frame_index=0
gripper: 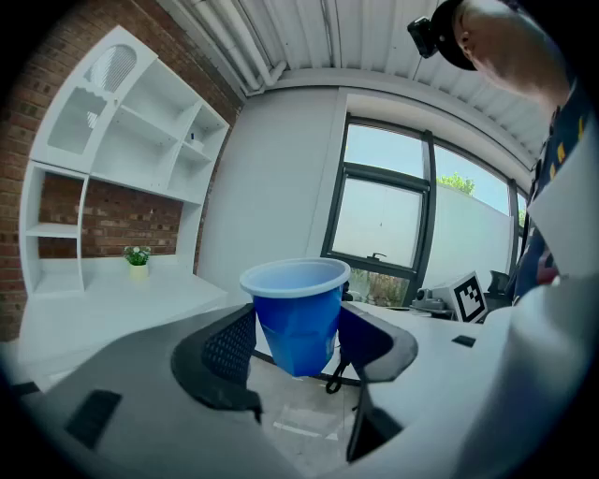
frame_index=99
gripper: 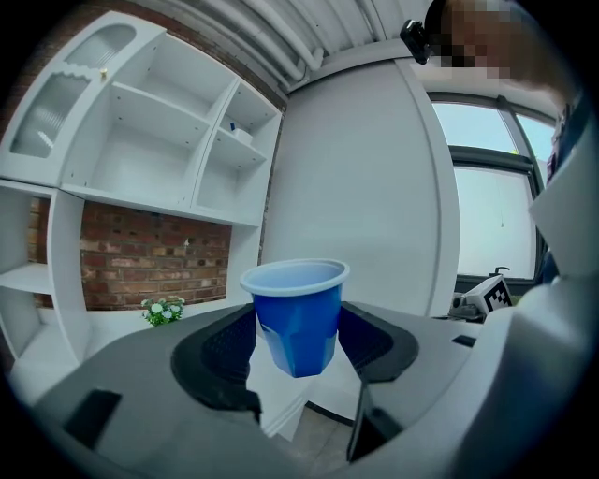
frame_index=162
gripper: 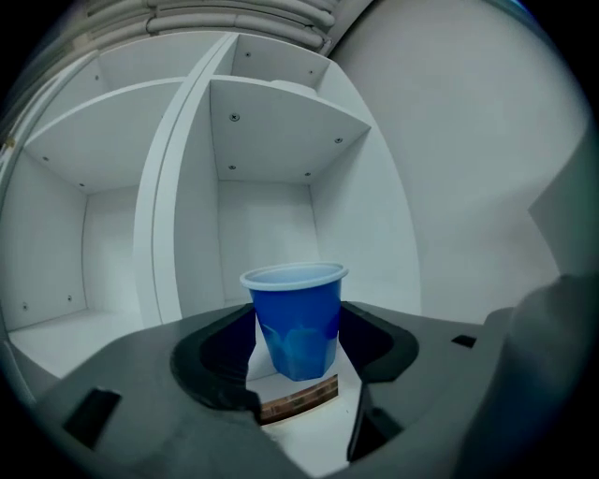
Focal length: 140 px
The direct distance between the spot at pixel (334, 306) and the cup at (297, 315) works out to 24 mm.
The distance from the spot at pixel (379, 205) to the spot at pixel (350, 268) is 146 mm.
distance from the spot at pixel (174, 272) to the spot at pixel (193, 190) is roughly 84 mm
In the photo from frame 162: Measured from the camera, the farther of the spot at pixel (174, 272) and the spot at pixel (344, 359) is the spot at pixel (344, 359).
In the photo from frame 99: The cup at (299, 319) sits 70 mm from the camera.
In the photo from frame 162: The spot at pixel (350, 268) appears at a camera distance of 292 mm.
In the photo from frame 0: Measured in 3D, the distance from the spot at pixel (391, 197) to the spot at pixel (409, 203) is 188 mm.
